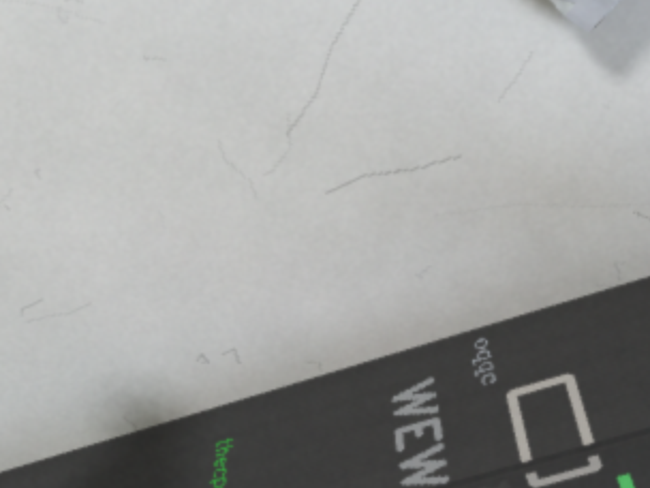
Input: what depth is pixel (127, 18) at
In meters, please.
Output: 0.123 meters
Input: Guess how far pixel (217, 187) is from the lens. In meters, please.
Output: 0.137 meters
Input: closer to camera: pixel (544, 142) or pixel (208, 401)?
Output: pixel (544, 142)
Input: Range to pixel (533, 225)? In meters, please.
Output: 0.142 meters
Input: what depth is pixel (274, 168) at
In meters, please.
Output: 0.135 meters
